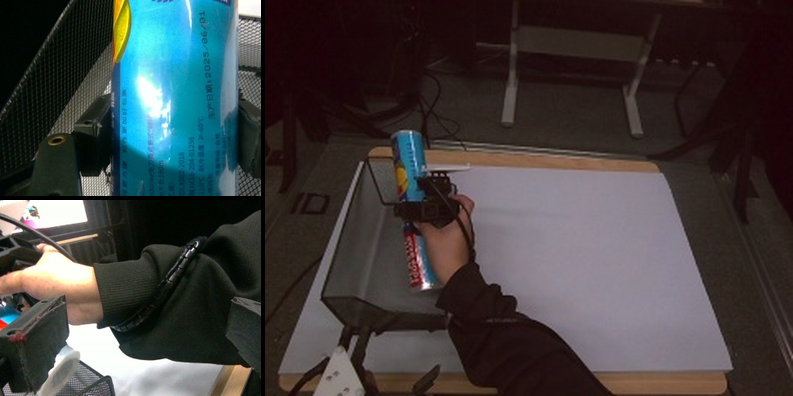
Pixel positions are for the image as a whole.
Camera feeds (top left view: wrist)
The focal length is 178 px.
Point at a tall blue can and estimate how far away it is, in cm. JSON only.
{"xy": [174, 82], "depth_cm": 6.2}
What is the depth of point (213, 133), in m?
0.065
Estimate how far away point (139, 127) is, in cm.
6.4
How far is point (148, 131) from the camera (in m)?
0.063
